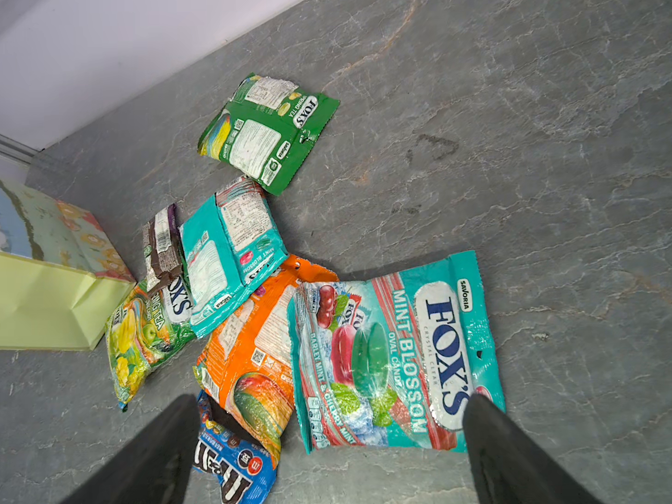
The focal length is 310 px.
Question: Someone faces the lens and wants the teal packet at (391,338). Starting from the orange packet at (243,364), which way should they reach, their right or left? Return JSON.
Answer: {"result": "left"}

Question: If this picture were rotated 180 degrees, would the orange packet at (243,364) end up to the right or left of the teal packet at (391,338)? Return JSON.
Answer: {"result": "right"}

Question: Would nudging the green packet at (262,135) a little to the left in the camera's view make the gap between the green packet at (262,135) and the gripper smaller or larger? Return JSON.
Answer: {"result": "larger"}

